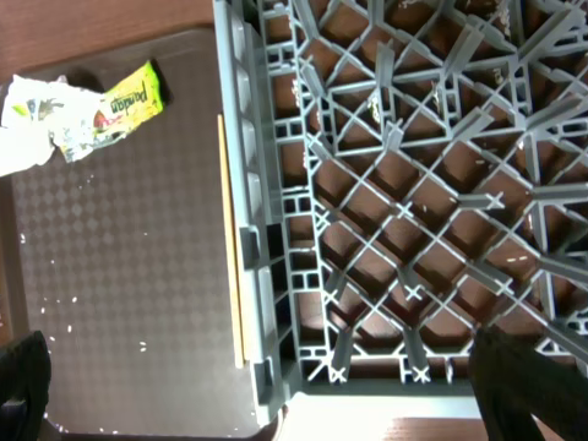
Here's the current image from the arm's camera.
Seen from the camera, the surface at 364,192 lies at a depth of 348 millimetres.
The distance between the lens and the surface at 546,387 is 74 millimetres.
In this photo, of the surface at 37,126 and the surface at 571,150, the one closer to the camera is the surface at 571,150.
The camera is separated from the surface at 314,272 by 353 millimetres.
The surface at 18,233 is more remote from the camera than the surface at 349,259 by 70 millimetres.
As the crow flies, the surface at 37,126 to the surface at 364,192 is 340 millimetres.
